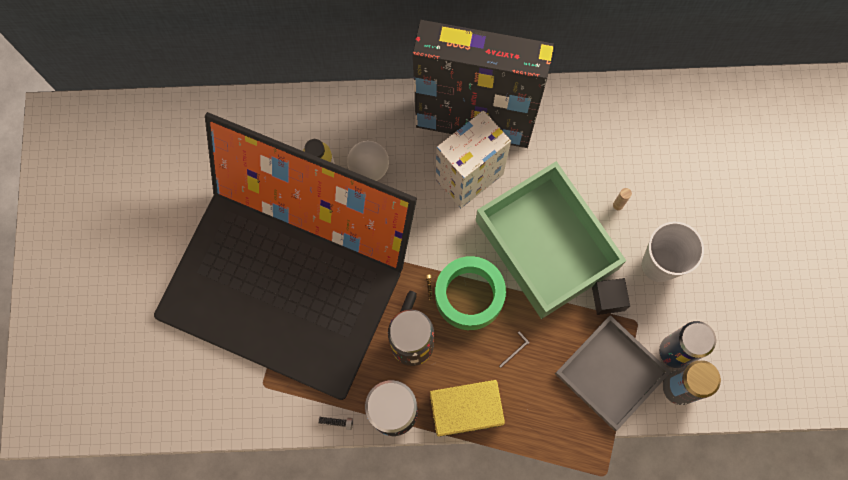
<question>Less than 3.1 metres between the lens and the sponge @ (467,408)?</question>
<answer>Yes.</answer>
<question>From where this photo was taken, how far away is the can @ (391,408) (m)? Digits only.</question>
<answer>1.38</answer>
<question>Does point (643,365) sit beyond the 0.7 metres mark from the camera?</question>
<answer>Yes.</answer>
